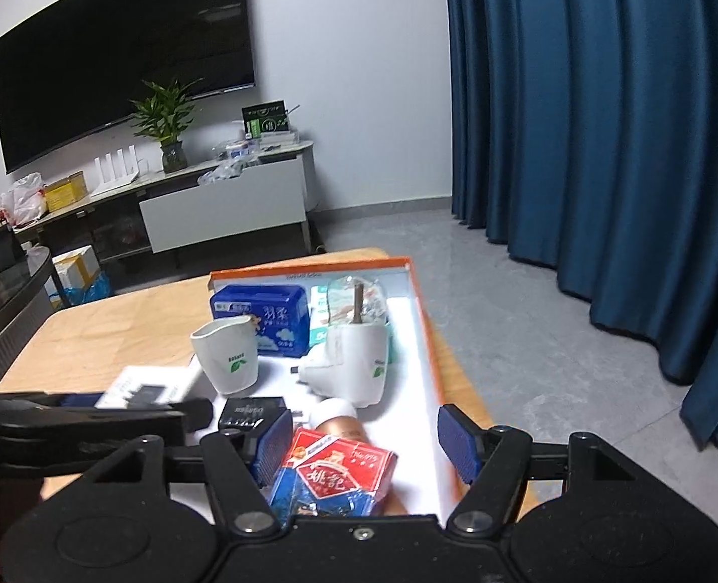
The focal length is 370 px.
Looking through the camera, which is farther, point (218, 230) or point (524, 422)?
point (218, 230)

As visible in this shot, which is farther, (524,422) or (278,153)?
(278,153)

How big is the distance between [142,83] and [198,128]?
35.6 cm

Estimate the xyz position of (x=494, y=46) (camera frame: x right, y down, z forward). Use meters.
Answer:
(0.468, -0.881, 1.055)

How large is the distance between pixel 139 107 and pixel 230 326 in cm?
137.4

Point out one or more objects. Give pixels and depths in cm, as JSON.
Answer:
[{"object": "blue tissue pack", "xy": [266, 313], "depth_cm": 31.6}, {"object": "white cup", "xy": [227, 355], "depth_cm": 27.4}]

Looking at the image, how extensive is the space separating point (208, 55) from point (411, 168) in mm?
1064

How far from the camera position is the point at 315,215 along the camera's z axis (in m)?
1.76

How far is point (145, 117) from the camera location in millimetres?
1186

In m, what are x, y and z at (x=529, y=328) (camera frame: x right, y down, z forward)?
(0.451, 0.092, 0.914)

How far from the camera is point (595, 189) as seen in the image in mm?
833

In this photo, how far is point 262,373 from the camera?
0.30 metres

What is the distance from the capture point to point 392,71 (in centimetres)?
144.3

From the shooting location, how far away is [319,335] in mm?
294

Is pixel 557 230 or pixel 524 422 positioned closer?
pixel 524 422

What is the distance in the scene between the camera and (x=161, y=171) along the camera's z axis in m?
1.41

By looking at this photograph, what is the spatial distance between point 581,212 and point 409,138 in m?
0.94

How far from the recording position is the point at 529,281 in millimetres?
1126
